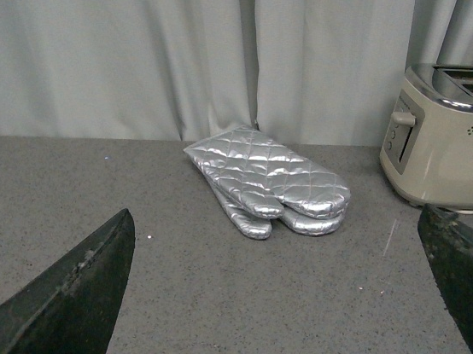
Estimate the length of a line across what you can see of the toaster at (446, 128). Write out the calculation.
Physical size: about 22.5 cm
Edges: (446, 66), (446, 207)
Size in pixels = 207 - 66 = 141 px
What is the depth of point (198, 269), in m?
0.425
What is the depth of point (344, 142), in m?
0.693
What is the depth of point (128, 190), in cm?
55.2
